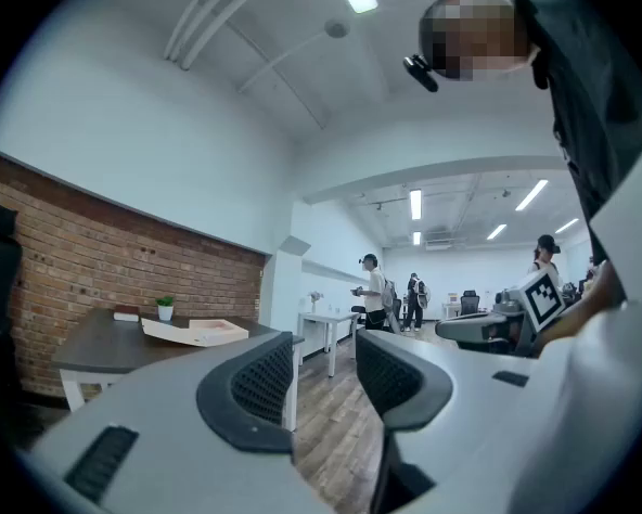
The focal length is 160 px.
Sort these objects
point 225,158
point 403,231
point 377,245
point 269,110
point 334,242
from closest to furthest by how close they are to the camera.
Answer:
point 225,158 → point 269,110 → point 334,242 → point 403,231 → point 377,245

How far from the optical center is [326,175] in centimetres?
172.0

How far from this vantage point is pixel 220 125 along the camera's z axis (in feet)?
3.784

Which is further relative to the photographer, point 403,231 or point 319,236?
point 403,231

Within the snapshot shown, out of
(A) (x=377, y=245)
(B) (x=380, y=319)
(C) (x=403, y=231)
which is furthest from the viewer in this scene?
(A) (x=377, y=245)

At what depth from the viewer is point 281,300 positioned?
1707 mm

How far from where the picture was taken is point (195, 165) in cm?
102.7

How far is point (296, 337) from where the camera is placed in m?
1.022

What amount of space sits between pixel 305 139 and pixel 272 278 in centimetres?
197.7

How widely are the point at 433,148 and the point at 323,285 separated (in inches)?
96.02

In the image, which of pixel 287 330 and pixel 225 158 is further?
pixel 287 330

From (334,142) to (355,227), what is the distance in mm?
2355

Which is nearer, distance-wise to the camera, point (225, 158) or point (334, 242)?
point (225, 158)

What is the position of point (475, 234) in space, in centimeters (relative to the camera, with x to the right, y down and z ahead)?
(535.5, -77.6, 435.6)

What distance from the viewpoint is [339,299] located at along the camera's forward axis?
331.7 centimetres

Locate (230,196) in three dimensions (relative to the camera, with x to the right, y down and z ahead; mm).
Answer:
(-813, -538, 1321)

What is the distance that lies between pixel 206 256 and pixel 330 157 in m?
1.665

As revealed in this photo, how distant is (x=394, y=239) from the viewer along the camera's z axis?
539.3 centimetres

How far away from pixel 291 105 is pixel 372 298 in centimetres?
277.6

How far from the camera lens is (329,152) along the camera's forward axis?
1.771 m

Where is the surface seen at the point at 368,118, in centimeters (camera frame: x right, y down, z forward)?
(55.0, -165.4, 156.2)

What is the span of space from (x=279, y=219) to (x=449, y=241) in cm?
575.7

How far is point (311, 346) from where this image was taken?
90.92 inches
